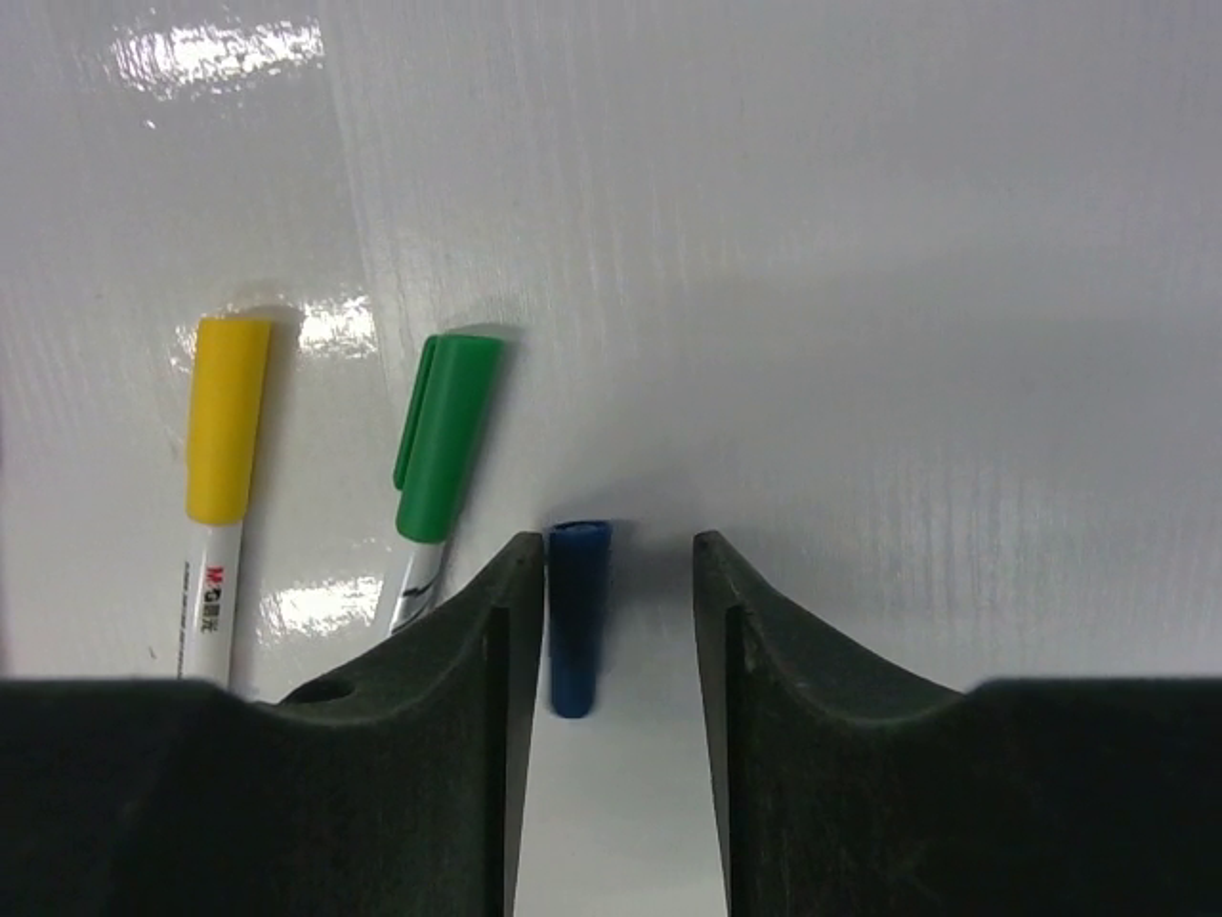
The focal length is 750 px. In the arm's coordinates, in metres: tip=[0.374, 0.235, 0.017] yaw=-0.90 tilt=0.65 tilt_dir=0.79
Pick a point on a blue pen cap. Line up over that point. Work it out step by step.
Blue pen cap: pixel (579, 545)
Where the gripper would land: (617, 548)
Gap right in the picture ≈ -0.007 m
Gap up in the picture ≈ 0.003 m
Picture right, in the arm's axes = (cos(yaw), sin(yaw)) = (cos(-0.90), sin(-0.90)) = (0.622, -0.783)
Picture up, in the arm's axes = (-sin(yaw), cos(yaw)) = (0.783, 0.622)
Move = gap right · picture right + gap up · picture up = -0.007 · (0.622, -0.783) + 0.003 · (0.783, 0.622) = (-0.002, 0.007) m
Target = tip + move = (0.374, 0.235) + (-0.002, 0.007) = (0.372, 0.242) m
Length of the move = √((-0.002)² + 0.007²) = 0.007 m
Lined up before moving (within 0.02 m)? 0.007 < 0.02, so yes
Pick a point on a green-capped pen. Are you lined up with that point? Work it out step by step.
Green-capped pen: pixel (455, 377)
Where the gripper would land: (617, 548)
Gap right in the picture ≈ -0.027 m
Gap up in the picture ≈ 0.035 m
Picture right, in the arm's axes = (cos(yaw), sin(yaw)) = (cos(-0.90), sin(-0.90)) = (0.622, -0.783)
Picture up, in the arm's axes = (-sin(yaw), cos(yaw)) = (0.783, 0.622)
Move = gap right · picture right + gap up · picture up = -0.027 · (0.622, -0.783) + 0.035 · (0.783, 0.622) = (0.011, 0.043) m
Target = tip + move = (0.374, 0.235) + (0.011, 0.043) = (0.385, 0.278) m
Length of the move = √(0.011² + 0.043²) = 0.044 m
Lined up (within 0.02 m)? 0.044 ≥ 0.02, so no
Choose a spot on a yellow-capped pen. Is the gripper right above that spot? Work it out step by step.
Yellow-capped pen: pixel (231, 344)
Where the gripper would land: (617, 548)
Gap right in the picture ≈ -0.069 m
Gap up in the picture ≈ 0.040 m
Picture right, in the arm's axes = (cos(yaw), sin(yaw)) = (cos(-0.90), sin(-0.90)) = (0.622, -0.783)
Picture up, in the arm's axes = (-sin(yaw), cos(yaw)) = (0.783, 0.622)
Move = gap right · picture right + gap up · picture up = -0.069 · (0.622, -0.783) + 0.040 · (0.783, 0.622) = (-0.012, 0.079) m
Target = tip + move = (0.374, 0.235) + (-0.012, 0.079) = (0.362, 0.314) m
Length of the move = √((-0.012)² + 0.079²) = 0.080 m
Lined up (within 0.02 m)? 0.080 ≥ 0.02, so no
